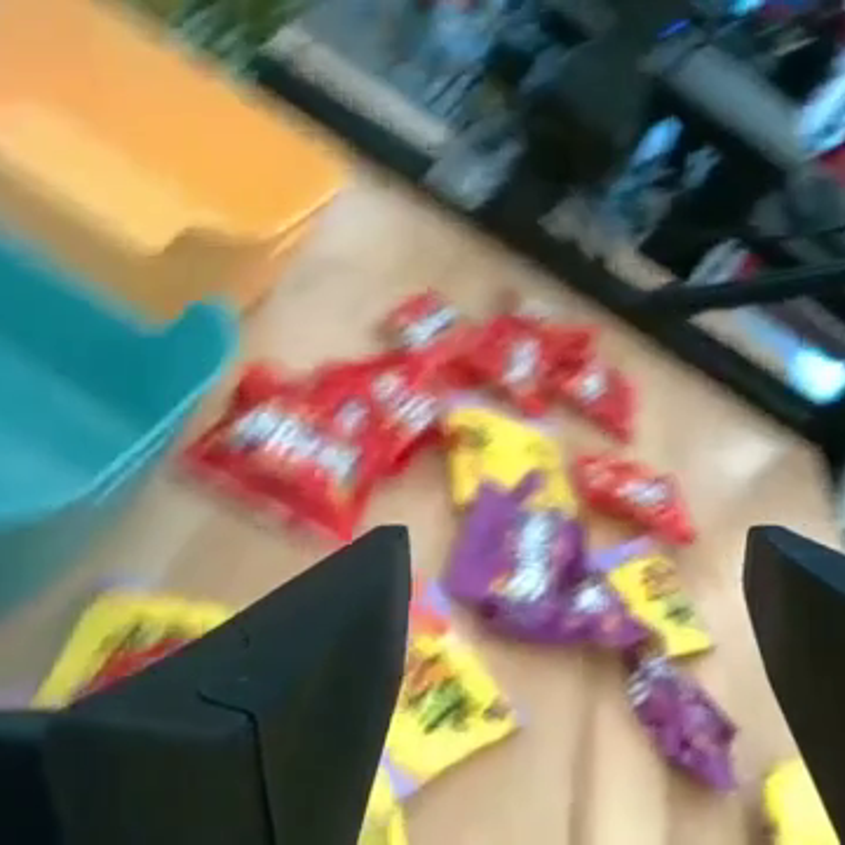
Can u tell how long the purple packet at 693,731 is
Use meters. 0.067 m
